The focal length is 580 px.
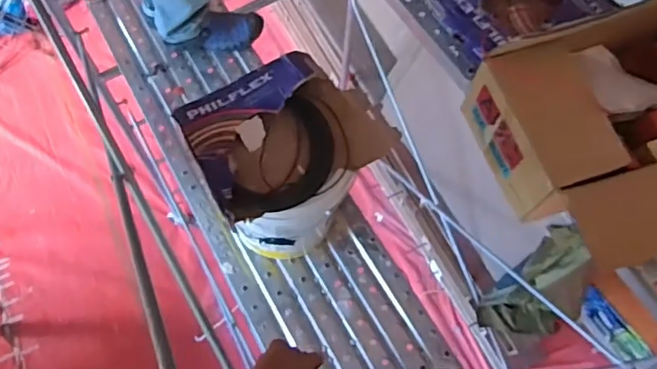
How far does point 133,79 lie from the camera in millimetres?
1637

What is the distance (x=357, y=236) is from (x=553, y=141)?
66.0cm

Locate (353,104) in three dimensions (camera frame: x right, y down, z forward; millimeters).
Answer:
(48, -161, 1166)

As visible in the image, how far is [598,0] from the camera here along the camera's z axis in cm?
116.0

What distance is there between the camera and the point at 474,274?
285.5 centimetres

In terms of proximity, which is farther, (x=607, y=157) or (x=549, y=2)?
(x=549, y=2)

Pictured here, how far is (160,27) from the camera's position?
5.148ft

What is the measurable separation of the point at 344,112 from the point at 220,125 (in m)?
0.247

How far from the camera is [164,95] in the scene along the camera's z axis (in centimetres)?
162.1

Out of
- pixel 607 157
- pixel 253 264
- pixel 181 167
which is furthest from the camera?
pixel 181 167

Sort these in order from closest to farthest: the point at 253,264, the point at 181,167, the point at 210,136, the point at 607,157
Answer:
the point at 607,157 < the point at 210,136 < the point at 253,264 < the point at 181,167

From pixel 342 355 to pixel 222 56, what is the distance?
2.894ft

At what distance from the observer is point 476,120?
105.9cm

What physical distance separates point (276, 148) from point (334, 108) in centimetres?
14.2

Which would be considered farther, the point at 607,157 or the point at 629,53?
the point at 629,53

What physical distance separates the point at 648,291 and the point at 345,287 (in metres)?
0.648

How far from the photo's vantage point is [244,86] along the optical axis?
44.49 inches

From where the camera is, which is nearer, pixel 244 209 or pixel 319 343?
pixel 244 209

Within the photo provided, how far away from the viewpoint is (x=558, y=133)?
3.015 ft

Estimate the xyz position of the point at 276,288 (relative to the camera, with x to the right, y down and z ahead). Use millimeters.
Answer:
(-130, 251, 1428)

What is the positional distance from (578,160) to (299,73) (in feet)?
1.699

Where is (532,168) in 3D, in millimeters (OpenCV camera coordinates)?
(316, -27, 938)

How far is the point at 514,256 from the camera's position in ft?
8.894
